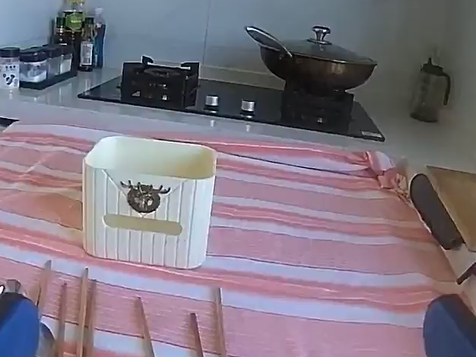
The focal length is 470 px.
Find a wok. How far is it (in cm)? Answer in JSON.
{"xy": [315, 65], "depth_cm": 109.9}
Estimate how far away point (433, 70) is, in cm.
130.6
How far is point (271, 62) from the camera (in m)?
1.178
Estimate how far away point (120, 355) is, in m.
0.414
